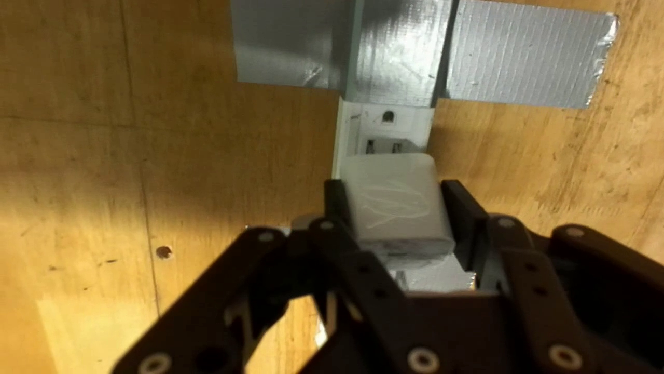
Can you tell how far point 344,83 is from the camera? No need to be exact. 0.18 m
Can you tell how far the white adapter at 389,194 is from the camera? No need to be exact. 0.16 m
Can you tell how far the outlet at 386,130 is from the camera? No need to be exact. 0.18 m
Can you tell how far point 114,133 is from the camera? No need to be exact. 0.20 m
